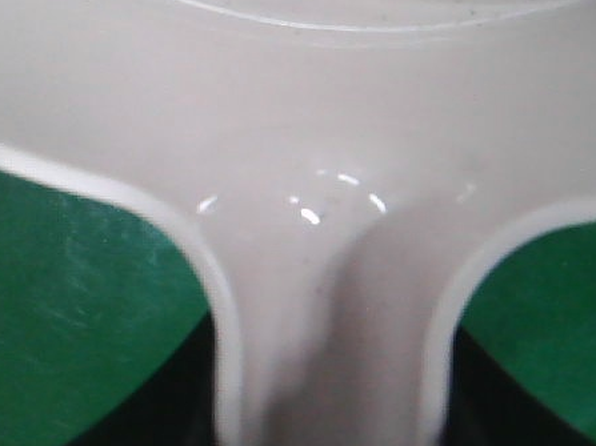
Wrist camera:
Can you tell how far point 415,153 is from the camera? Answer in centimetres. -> Close to 11.3 cm.
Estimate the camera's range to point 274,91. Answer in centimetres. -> It's 12.3 cm away.
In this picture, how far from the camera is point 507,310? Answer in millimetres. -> Its depth is about 179 mm.
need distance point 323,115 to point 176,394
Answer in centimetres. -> About 5.7 cm apart.
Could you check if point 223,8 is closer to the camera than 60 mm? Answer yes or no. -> No
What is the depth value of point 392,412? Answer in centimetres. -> Around 10.0 cm.
